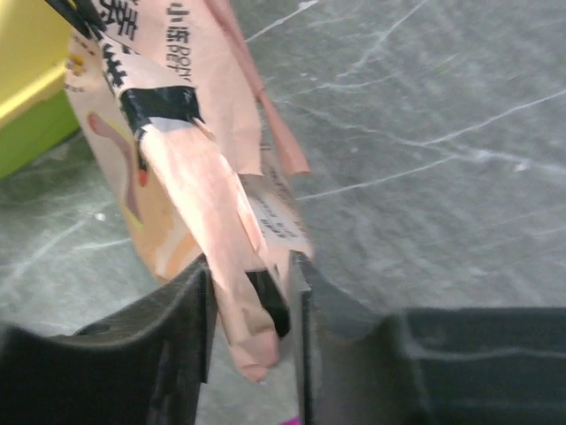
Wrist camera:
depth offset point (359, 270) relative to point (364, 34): -85 mm
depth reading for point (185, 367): 98 mm
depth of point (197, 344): 115 mm
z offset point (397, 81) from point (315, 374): 279 mm
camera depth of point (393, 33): 387 mm
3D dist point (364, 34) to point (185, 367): 378 mm
